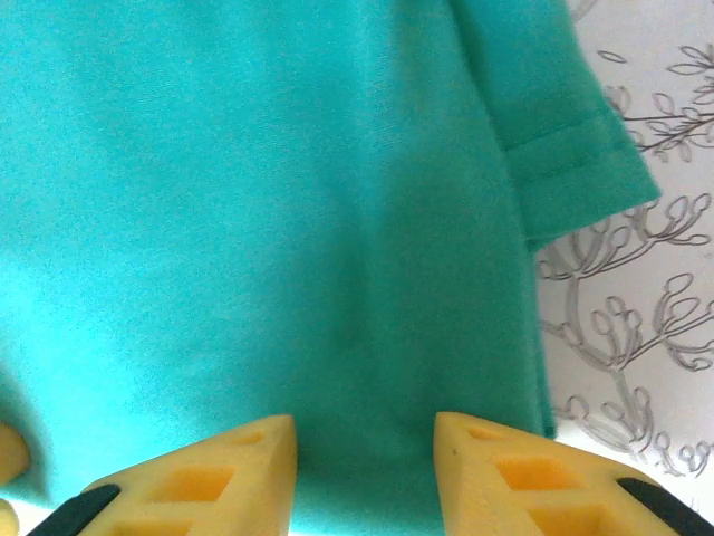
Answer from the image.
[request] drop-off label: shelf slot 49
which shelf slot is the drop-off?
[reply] slot 49
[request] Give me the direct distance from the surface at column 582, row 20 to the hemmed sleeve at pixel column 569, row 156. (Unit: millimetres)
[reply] about 31 mm
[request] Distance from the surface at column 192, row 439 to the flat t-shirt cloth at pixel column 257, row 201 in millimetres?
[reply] about 65 mm
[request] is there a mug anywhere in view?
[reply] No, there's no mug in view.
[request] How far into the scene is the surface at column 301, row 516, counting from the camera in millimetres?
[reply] about 102 mm
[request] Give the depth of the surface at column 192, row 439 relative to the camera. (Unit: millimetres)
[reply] about 115 mm
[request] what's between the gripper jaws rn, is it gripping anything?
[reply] not gripping anything, jaws are open
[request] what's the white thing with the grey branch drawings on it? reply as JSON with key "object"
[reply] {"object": "white patterned surface covering, like a tablecloth"}
